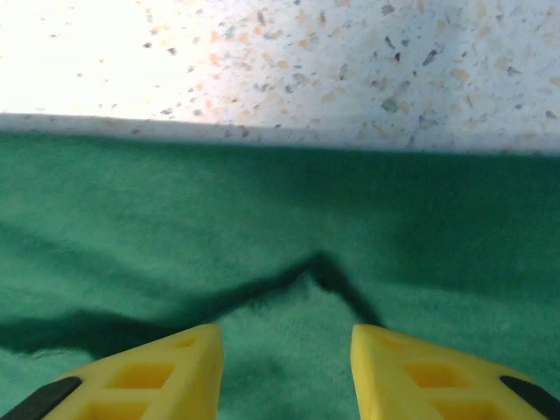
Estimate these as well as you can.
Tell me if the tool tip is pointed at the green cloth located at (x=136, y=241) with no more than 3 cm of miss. no
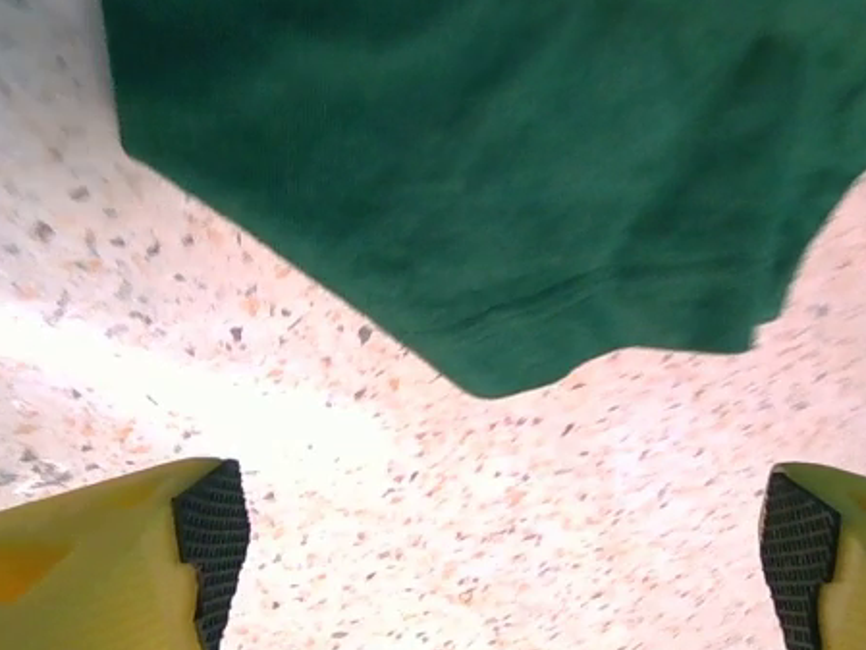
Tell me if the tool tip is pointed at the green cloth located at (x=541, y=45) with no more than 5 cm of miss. yes
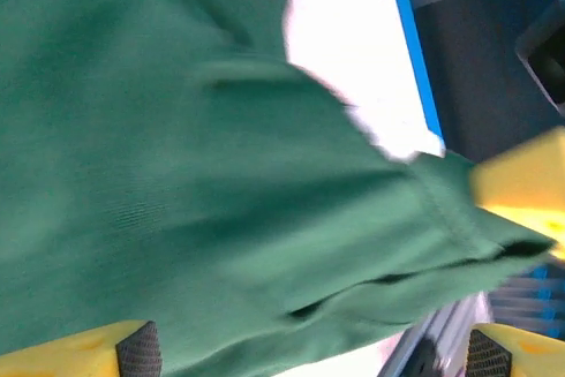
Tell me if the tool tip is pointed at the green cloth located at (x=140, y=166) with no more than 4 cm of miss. no
